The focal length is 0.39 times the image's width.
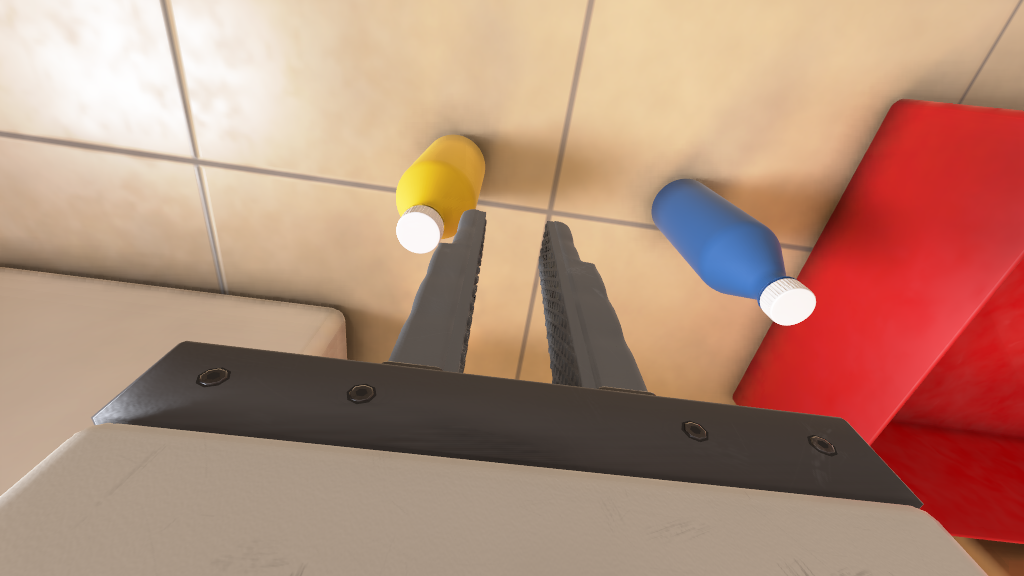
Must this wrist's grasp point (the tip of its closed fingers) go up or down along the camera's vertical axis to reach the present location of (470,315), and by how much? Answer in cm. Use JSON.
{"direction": "down", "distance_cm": 3.2}

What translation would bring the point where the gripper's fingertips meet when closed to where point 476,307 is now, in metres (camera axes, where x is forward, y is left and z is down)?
(0.379, 0.050, 0.051)

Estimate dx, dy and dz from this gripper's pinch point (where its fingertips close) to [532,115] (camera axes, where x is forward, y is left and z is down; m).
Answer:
(0.261, -0.022, -0.167)

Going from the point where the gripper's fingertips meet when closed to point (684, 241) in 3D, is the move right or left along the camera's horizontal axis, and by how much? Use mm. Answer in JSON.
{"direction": "right", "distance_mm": 169}

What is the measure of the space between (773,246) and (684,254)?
3.33 inches

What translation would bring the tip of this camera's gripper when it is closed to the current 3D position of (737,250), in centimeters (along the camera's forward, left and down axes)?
(14.3, -18.6, -0.7)

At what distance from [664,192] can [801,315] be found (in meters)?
0.23

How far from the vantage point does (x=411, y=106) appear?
46.4 cm

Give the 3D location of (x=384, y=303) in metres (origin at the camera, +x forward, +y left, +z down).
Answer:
(0.584, 0.176, 0.021)

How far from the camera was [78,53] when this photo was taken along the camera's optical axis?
0.44m

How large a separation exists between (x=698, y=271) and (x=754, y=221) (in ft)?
0.20

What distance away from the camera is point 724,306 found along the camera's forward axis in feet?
1.92

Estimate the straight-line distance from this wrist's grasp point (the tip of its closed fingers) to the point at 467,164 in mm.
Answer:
206

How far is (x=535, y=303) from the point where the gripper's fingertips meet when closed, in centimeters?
38.0

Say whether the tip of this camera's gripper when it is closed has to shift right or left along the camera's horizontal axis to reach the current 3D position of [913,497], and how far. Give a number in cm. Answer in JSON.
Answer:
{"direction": "right", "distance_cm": 6.5}

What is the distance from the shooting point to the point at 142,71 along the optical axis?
44.8 cm

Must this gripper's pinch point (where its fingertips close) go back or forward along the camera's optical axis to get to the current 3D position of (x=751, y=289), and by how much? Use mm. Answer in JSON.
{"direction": "forward", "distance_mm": 129}

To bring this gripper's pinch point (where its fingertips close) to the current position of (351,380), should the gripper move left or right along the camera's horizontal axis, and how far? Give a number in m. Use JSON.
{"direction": "left", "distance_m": 0.029}

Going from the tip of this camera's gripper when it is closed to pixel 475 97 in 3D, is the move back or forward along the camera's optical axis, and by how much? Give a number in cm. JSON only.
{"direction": "forward", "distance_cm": 25.2}

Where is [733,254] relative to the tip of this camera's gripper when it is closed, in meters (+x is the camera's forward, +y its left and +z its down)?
(0.144, -0.183, -0.004)
